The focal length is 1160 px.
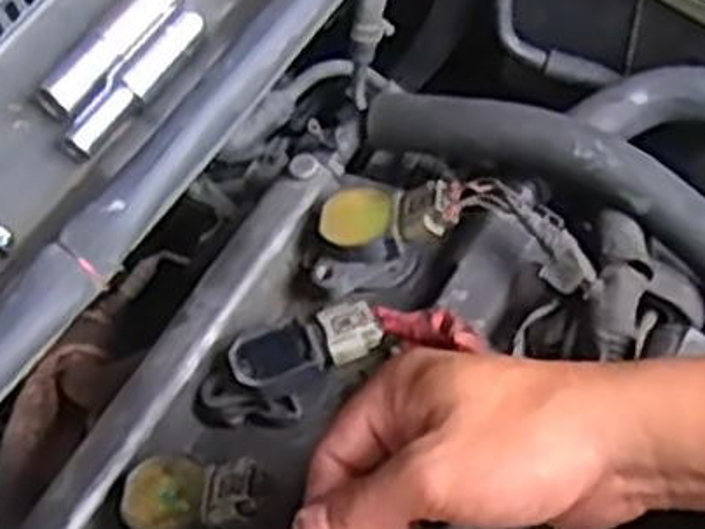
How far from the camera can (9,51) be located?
1.338ft

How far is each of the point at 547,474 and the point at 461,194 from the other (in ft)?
0.712

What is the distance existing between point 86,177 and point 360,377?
8.68 inches

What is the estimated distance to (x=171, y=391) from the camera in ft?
1.773

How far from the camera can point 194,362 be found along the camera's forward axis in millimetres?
549

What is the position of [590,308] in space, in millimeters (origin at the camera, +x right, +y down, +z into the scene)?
(109, 20, 533)

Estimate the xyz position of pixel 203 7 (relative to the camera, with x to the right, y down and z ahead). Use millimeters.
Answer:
(-54, -93, 423)

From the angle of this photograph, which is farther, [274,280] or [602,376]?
[274,280]

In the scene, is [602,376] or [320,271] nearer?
[602,376]

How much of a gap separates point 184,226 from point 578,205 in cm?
36.7

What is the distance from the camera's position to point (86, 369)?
0.749 meters

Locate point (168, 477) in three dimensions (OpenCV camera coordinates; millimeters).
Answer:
(-81, 94, 503)

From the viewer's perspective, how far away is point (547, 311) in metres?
0.554

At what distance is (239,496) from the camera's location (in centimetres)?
47.9

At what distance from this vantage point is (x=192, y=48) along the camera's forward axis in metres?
0.402

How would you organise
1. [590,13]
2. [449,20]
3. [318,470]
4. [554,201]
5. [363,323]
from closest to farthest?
[318,470] → [363,323] → [554,201] → [590,13] → [449,20]

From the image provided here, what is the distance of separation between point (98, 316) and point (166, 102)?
0.466 meters

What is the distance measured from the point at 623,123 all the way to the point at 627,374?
0.274 m

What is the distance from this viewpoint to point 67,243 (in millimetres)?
345

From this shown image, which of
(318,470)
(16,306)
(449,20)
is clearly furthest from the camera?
(449,20)

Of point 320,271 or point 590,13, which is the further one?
point 590,13

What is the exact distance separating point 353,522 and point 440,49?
0.486m

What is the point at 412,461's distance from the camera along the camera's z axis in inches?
14.94
